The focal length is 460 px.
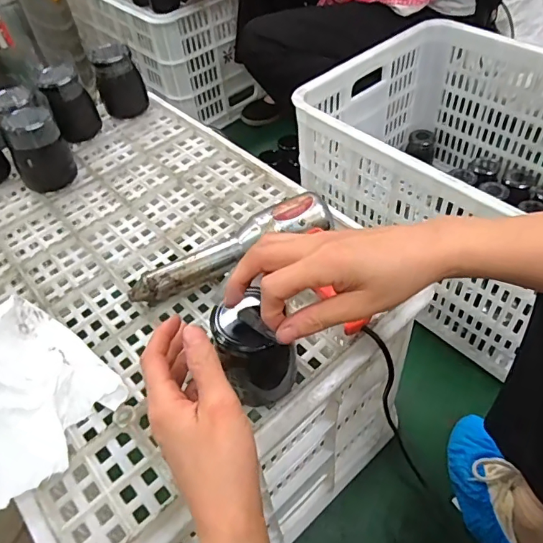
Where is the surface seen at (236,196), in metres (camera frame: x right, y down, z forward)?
(-0.044, -0.094, 0.583)

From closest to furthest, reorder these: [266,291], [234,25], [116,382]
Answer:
[266,291], [116,382], [234,25]

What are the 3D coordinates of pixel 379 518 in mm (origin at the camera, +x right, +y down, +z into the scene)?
(153, 350, 659)

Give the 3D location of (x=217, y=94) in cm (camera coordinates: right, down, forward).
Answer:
(-14.9, -48.8, 128.4)

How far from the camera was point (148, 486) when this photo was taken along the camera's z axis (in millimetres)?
368

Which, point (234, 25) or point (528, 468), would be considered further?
point (234, 25)

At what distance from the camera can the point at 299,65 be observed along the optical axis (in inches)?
41.38

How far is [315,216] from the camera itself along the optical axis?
45.9 cm

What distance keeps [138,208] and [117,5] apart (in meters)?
0.87

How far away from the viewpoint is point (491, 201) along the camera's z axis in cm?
58.3

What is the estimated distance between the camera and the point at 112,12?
121.9cm

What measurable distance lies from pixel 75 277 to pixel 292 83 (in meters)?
0.80

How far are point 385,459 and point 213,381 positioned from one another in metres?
0.51

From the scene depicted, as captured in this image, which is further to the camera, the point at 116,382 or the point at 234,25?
the point at 234,25

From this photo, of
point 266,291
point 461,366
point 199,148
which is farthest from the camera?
point 461,366

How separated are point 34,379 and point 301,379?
0.24 m

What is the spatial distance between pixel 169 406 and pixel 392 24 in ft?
3.18

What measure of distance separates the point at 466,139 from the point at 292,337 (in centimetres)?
92.5

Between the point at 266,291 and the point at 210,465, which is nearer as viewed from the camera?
the point at 210,465

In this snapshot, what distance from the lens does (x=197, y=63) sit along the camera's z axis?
1192 millimetres

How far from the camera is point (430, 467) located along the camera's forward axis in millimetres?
679

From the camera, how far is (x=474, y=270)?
302 mm

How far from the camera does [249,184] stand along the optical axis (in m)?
0.60
